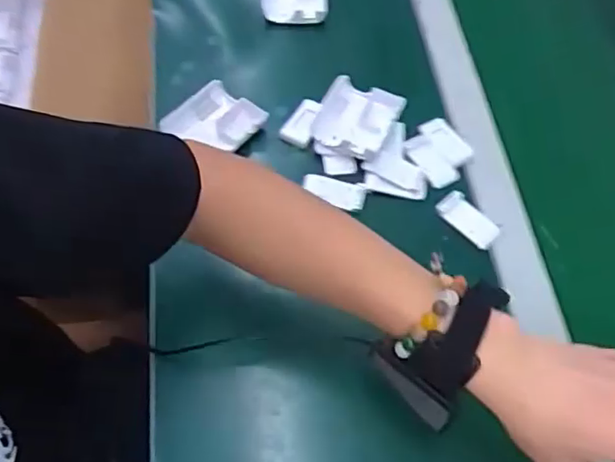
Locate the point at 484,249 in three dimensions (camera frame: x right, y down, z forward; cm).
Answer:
(15.7, 1.7, 51.6)

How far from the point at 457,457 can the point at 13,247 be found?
332mm

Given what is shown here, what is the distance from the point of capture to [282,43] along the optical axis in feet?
2.556

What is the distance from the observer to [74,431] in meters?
0.445

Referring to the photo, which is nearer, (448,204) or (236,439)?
(236,439)

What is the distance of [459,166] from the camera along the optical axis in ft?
1.838

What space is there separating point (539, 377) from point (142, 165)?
0.264 m

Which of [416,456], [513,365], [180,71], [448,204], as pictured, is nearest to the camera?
[513,365]

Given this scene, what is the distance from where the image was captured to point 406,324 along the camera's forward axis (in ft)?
1.151

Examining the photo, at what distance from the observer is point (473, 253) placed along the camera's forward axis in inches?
20.28

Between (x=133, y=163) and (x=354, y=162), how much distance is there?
25.7cm

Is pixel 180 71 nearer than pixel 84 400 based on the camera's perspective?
No

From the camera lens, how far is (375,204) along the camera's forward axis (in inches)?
21.17

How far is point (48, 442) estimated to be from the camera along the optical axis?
1.439ft

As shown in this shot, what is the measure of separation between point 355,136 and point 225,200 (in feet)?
0.740

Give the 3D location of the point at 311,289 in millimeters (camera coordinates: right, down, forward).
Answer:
(3, 38, 376)

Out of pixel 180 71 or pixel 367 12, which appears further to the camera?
pixel 367 12

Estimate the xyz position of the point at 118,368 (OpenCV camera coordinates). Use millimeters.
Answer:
(-149, 108, 459)

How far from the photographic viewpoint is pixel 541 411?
0.337 m

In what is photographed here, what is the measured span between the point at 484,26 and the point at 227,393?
795 mm

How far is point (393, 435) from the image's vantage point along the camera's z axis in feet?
1.428

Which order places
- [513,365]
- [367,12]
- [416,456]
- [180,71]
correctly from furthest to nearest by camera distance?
[367,12]
[180,71]
[416,456]
[513,365]

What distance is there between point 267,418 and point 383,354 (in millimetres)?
108
